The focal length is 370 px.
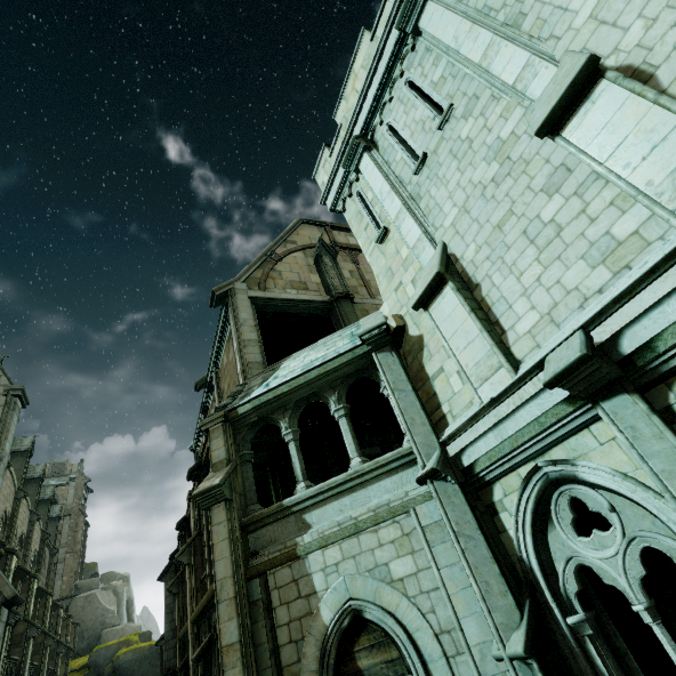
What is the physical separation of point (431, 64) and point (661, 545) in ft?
31.5

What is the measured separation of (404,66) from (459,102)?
2.65 m

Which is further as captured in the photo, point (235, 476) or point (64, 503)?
point (64, 503)

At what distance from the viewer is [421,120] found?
8385 mm

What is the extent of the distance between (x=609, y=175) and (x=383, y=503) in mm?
6289

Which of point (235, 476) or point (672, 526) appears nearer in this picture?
point (672, 526)

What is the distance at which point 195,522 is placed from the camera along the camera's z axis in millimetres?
12367

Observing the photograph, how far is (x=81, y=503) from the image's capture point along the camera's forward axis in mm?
49969

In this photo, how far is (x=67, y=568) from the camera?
44900 millimetres

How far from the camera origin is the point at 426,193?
818 cm

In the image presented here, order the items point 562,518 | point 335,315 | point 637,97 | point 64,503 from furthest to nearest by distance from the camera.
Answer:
point 64,503 → point 335,315 → point 562,518 → point 637,97

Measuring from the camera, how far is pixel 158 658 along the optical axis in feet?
116

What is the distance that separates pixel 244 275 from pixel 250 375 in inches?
189

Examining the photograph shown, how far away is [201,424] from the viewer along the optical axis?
9360 mm

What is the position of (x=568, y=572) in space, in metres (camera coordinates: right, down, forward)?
(3.36, 3.41, 5.36)

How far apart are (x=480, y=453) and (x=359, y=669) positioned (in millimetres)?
4084

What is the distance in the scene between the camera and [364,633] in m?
6.35

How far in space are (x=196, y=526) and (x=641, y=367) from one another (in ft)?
42.3

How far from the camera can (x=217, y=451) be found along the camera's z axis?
891 cm

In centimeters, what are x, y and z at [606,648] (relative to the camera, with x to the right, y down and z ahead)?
(366, 420, 501)

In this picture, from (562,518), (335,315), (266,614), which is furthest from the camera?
(335,315)

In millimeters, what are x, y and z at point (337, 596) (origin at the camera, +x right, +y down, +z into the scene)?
(-4, 4610, 6634)
